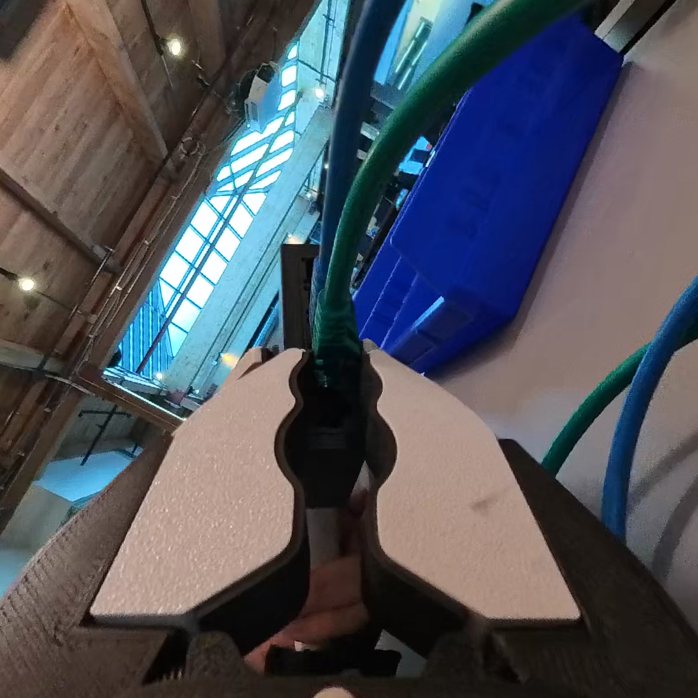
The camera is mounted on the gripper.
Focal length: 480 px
How far away does point [177, 599] sit from the point where this was shot?
=> 62 millimetres
Is point [317, 632] nearer to the camera than point [314, 473], or the other way round?
=> Point [314, 473]
Depth of point [508, 617] from the viewer?
=> 61 millimetres
